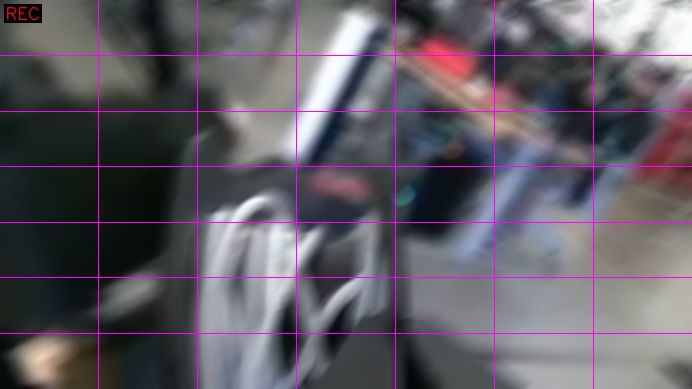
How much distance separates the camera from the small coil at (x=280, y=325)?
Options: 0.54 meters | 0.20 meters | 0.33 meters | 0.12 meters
0.12 meters
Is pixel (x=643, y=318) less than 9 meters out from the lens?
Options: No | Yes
Yes
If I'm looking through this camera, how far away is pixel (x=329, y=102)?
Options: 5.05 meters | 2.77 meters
2.77 meters
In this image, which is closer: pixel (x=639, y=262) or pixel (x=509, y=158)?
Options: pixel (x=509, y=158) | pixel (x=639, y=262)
pixel (x=509, y=158)
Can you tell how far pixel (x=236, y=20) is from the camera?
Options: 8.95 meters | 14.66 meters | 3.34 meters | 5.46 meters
5.46 meters
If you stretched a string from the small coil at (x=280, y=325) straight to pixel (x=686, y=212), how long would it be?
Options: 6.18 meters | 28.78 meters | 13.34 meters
6.18 meters
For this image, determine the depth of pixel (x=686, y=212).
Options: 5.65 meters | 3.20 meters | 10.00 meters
5.65 meters
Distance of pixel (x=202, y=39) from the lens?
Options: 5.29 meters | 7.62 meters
5.29 meters
